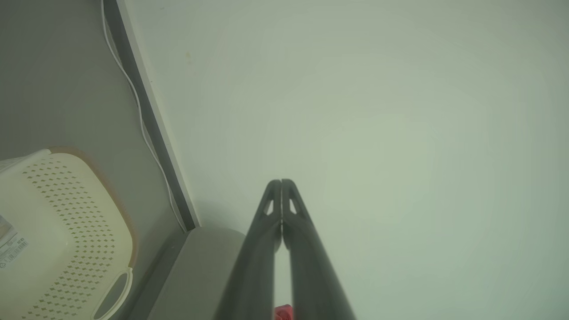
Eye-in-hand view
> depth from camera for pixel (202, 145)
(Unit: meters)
0.768 meters
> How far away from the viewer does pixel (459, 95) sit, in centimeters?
62.4 centimeters
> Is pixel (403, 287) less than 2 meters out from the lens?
Yes
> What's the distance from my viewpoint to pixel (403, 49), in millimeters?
578 millimeters
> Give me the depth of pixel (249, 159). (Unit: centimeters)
78.6 centimeters
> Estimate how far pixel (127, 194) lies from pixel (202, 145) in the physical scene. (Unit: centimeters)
27.6 centimeters
